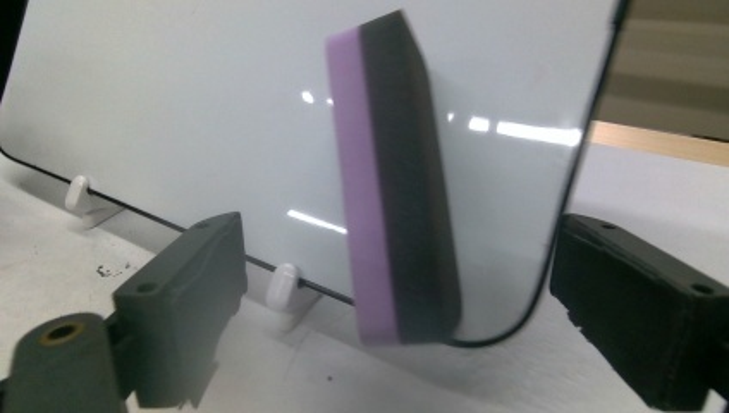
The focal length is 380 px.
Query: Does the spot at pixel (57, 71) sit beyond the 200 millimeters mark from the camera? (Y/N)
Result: Y.
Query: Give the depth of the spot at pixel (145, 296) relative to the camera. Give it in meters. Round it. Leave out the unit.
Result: 0.06
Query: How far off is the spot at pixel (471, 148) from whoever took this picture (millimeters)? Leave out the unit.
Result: 156
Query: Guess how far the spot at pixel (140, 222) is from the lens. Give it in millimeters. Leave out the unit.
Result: 256
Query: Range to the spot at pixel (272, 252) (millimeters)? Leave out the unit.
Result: 185
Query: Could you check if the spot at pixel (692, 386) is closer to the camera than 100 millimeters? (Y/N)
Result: Y.
